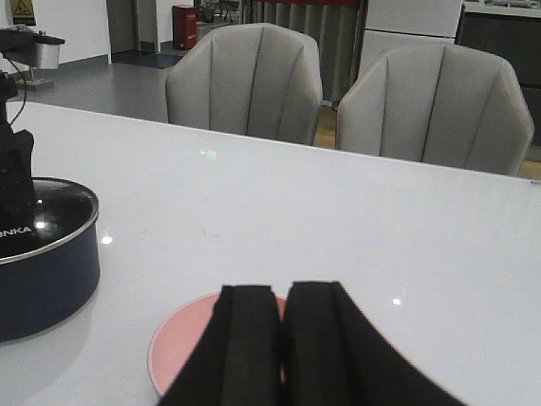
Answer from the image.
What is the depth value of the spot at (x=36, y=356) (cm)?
41.0 cm

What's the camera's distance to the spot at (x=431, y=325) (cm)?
48.0 cm

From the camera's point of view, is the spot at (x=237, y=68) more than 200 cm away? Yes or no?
no

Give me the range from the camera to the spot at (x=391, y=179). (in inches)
32.3 in

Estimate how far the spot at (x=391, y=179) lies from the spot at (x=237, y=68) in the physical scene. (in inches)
32.0 in

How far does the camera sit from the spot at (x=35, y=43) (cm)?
40.5 cm

